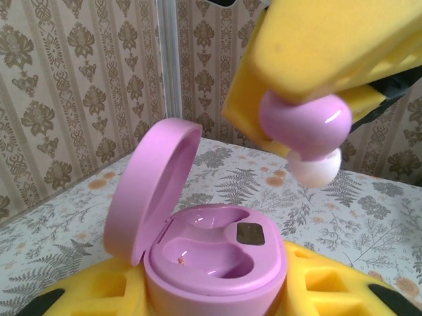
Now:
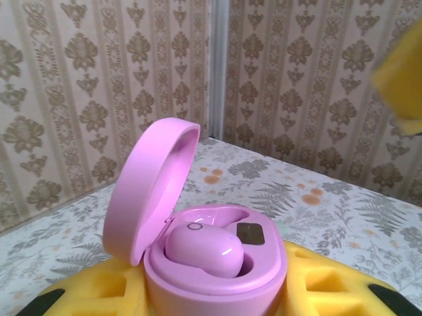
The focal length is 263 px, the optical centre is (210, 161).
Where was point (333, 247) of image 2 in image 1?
[299, 224]
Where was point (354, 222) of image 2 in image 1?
[316, 198]
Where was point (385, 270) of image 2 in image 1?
[347, 239]
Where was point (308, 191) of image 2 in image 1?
[271, 173]
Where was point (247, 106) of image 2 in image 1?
[204, 95]
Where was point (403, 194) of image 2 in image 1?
[358, 166]
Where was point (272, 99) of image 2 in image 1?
[228, 86]
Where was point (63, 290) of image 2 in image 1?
on the gripper
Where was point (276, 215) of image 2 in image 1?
[242, 200]
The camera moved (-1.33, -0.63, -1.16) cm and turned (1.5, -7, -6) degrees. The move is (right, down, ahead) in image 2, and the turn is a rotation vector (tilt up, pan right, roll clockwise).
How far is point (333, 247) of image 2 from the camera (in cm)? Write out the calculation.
Same point in image 1: (299, 224)
Lens distortion: small
Corrected for the turn = (299, 224) rotated by (-1.5, 7, 6) degrees = (329, 246)
Shift in x = 329 - 333 = -4 px, too small to triangulate
Depth ≈ 47.1 cm
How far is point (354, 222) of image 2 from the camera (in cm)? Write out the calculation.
Same point in image 1: (316, 198)
Lens distortion: small
Corrected for the turn = (316, 198) rotated by (-1.5, 7, 6) degrees = (351, 221)
Shift in x = 351 - 354 = -3 px, too small to triangulate
Depth ≈ 53.2 cm
